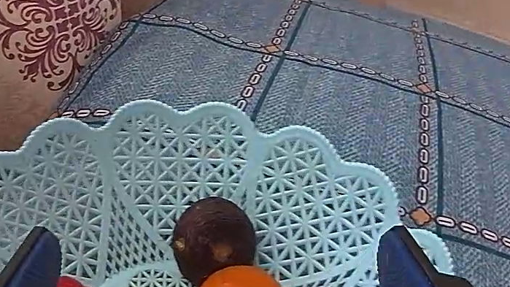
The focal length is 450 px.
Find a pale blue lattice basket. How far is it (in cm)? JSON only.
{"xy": [148, 161], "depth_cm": 22.3}
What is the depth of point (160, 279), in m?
0.20
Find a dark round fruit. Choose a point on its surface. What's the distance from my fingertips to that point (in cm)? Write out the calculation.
Where the fingertips would meet: at (214, 231), depth ≈ 13.1 cm
Dark round fruit: at (214, 241), depth ≈ 19.2 cm
Forward = object depth − fingertip depth = 19.2 − 13.1 = 6.1 cm
Right of the fingertips ≈ 0.0 cm
Down from the fingertips ≈ 2.1 cm
Total distance = √(forward² + right² + down²) = √(6.1² + 0.0² + 2.1²) = 6.5 cm
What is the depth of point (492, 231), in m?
0.23
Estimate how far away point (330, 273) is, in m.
0.20
